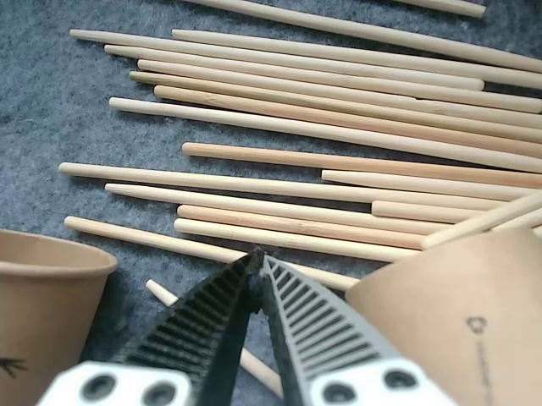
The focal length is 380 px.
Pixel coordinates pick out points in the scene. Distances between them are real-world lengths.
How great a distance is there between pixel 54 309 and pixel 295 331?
7.8 centimetres

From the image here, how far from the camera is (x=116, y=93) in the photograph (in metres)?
0.184

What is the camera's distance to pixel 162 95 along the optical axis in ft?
0.573

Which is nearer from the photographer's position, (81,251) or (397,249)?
(397,249)

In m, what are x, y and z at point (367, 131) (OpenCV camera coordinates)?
(0.039, -0.029, 0.154)

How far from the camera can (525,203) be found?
13.2 centimetres

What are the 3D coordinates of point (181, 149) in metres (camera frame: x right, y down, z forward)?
(-0.039, -0.024, 0.171)

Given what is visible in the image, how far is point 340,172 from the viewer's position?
152mm

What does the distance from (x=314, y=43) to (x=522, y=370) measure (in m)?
0.145

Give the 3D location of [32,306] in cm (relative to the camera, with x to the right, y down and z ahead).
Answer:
(-7.0, 3.0, 11.3)

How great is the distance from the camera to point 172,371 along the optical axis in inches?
3.16

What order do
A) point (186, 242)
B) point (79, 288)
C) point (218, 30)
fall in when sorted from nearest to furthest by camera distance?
point (79, 288) < point (186, 242) < point (218, 30)

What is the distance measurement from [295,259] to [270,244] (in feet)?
0.038

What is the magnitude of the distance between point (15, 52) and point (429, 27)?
0.207m

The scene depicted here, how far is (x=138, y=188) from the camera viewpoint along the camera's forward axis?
0.167 m

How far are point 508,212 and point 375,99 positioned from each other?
6.4 cm

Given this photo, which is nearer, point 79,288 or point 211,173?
point 79,288

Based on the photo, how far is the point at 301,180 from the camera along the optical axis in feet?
0.516

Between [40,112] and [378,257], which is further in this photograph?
[40,112]

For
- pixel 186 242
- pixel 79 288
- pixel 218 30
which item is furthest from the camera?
pixel 218 30

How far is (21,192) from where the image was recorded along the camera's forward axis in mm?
182

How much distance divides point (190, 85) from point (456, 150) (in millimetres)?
115

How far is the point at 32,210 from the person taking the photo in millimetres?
179
